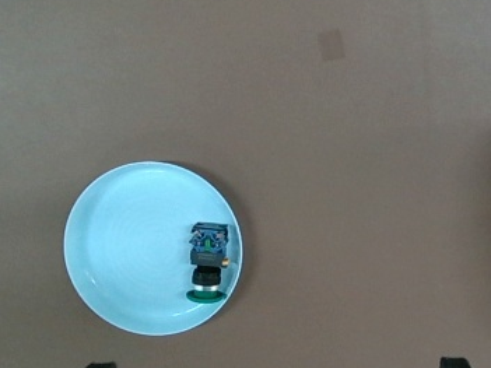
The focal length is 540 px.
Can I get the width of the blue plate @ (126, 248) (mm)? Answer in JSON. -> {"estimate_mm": 182}
